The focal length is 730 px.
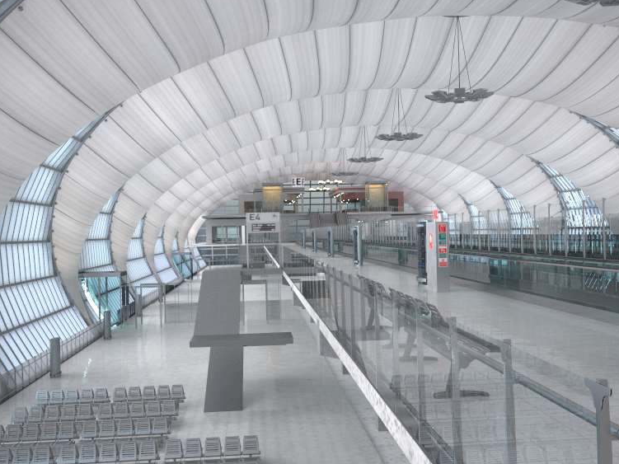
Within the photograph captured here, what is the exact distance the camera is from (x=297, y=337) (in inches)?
1818

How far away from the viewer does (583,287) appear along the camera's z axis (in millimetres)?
13126

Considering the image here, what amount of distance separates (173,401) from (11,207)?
1822cm

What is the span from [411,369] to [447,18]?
4084 cm

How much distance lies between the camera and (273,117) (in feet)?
211

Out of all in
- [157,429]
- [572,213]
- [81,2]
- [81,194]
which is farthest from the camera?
[81,194]

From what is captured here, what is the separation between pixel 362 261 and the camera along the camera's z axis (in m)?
34.1

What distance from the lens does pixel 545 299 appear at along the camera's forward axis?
48.0 ft

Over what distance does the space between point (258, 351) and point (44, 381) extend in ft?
38.1

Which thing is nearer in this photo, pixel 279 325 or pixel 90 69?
pixel 90 69

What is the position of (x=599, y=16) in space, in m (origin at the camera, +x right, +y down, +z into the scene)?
(14.00, -10.42, 34.77)

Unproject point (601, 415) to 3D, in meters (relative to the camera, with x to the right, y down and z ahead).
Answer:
(1.02, 0.64, 2.53)

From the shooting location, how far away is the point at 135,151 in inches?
1857

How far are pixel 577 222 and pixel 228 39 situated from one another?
19236mm

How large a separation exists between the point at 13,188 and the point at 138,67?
24.8 ft

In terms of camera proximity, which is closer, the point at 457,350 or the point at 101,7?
the point at 457,350

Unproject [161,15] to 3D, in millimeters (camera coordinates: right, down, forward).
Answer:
(-5556, -8130, 27542)

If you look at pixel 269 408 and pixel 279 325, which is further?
pixel 279 325

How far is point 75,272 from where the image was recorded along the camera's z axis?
49362 mm

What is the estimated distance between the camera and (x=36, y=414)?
2548 cm

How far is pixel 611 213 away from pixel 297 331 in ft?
116

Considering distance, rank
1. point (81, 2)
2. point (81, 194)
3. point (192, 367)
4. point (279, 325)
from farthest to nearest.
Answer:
point (279, 325) > point (81, 194) > point (192, 367) > point (81, 2)

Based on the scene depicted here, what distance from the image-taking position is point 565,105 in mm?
53160
